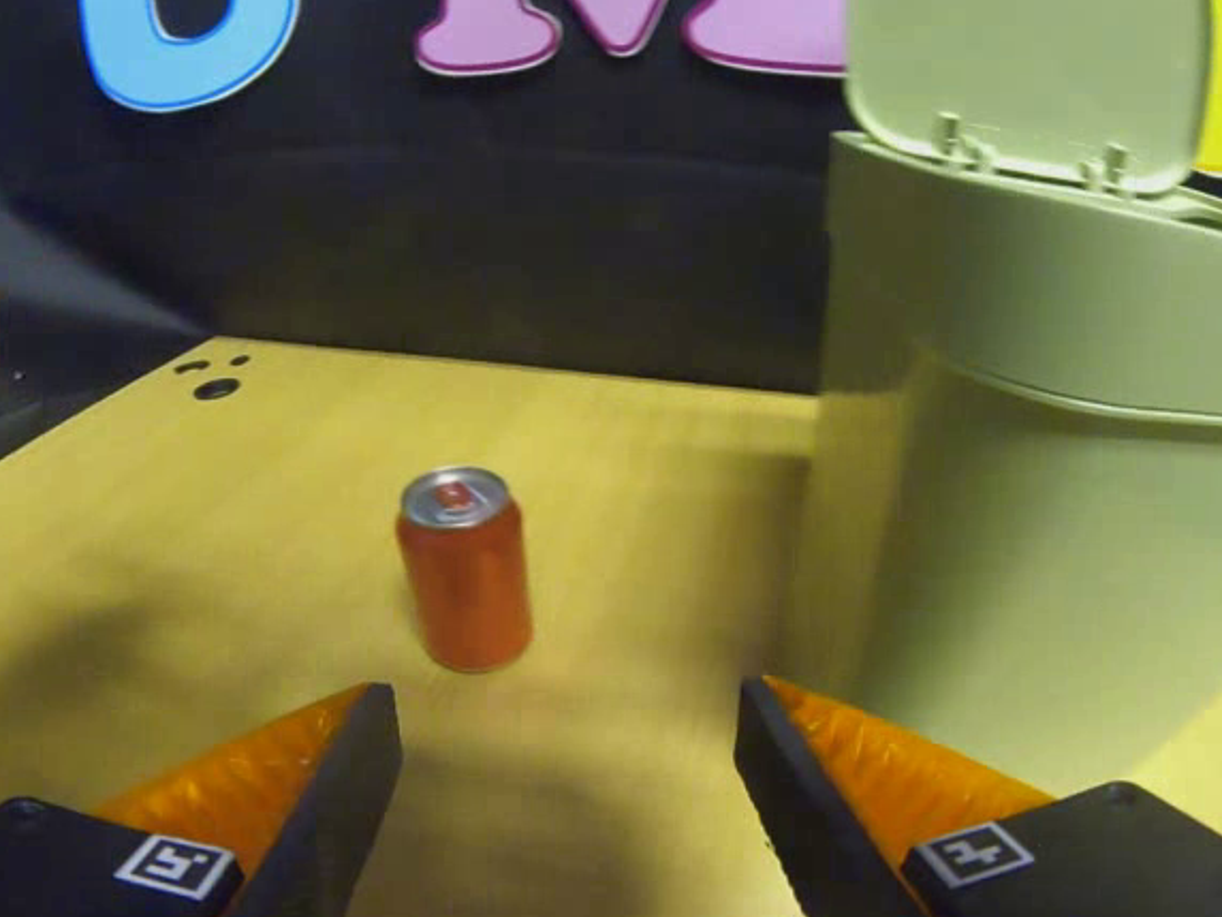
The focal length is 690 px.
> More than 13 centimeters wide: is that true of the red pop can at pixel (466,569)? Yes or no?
no
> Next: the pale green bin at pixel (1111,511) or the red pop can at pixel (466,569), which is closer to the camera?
Out of the pale green bin at pixel (1111,511) and the red pop can at pixel (466,569), closest to the camera is the pale green bin.
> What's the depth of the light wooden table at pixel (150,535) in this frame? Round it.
Looking through the camera, the light wooden table at pixel (150,535) is about 47 centimeters away.
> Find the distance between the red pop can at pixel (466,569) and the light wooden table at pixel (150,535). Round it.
The actual distance between the red pop can at pixel (466,569) and the light wooden table at pixel (150,535) is close to 32 centimeters.
